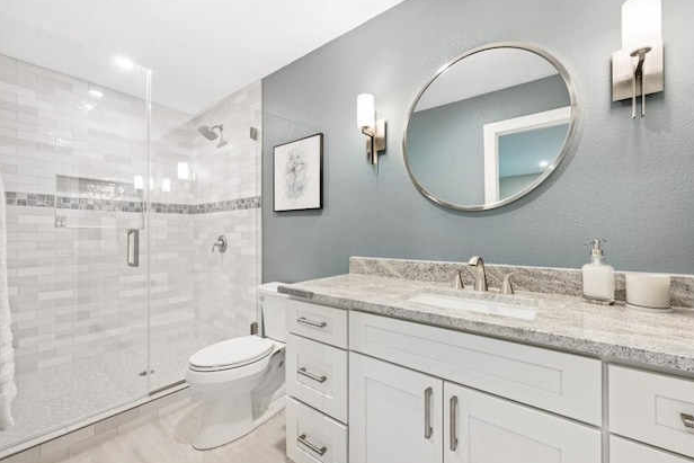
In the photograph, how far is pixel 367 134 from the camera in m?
1.73

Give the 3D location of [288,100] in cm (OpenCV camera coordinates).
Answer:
(-44, -100, 230)

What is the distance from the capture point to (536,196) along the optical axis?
1.28 meters

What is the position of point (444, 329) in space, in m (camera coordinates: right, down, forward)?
(0.31, 0.31, 0.94)

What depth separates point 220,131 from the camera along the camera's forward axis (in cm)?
278

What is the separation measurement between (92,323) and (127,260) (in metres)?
0.53

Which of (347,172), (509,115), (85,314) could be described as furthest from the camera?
(85,314)

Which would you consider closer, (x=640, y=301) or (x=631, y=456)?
(x=631, y=456)

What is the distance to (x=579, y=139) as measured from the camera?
3.90ft

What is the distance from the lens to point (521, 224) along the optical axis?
131 cm

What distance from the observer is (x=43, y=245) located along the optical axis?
2.13 metres

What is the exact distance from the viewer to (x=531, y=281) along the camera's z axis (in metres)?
1.25

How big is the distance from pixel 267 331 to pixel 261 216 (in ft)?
3.07

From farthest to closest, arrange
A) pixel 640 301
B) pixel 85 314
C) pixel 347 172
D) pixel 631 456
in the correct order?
pixel 85 314 → pixel 347 172 → pixel 640 301 → pixel 631 456

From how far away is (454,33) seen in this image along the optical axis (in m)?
1.51

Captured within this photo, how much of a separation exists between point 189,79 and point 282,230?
59.0 inches

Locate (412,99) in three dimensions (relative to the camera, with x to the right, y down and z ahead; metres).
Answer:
(0.36, -0.72, 1.64)

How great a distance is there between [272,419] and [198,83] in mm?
2663

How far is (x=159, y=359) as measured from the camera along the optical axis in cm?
249

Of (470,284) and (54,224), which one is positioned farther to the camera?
(54,224)

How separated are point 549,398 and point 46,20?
3.06 metres

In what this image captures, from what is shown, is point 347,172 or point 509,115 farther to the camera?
point 347,172

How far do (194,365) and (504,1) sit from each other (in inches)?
92.3
